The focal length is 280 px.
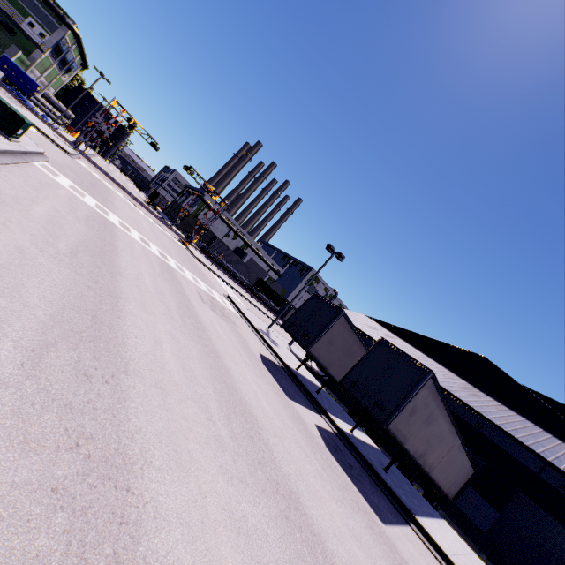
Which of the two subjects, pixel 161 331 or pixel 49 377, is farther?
pixel 161 331

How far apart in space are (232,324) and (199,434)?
1151 centimetres

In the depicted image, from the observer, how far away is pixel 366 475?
1076 cm

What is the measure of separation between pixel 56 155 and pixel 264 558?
2624cm

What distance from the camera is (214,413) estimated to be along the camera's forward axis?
5992 mm

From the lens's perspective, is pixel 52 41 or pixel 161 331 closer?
pixel 161 331

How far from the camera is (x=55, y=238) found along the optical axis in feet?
24.5

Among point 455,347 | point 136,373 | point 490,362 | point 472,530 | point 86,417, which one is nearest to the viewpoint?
point 86,417

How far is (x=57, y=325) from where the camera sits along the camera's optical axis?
4570 mm

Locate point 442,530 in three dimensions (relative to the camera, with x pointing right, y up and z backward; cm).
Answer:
(637, -984, -1123)

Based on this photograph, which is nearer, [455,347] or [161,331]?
[161,331]

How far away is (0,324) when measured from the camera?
3711 mm

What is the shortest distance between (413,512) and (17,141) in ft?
72.0

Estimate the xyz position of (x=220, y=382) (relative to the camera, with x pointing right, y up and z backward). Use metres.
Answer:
(-1.68, -2.71, -7.64)

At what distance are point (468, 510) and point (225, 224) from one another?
64.6 meters

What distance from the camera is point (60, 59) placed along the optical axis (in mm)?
53469

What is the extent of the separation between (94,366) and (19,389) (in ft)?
4.08

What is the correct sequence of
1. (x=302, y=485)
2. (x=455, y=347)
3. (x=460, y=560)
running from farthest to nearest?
(x=455, y=347), (x=460, y=560), (x=302, y=485)

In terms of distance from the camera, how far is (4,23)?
139 feet

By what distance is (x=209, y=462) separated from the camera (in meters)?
4.53

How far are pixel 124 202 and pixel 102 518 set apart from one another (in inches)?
1238

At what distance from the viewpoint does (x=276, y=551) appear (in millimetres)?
3994

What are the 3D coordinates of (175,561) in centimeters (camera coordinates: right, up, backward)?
(-108, -281, -285)
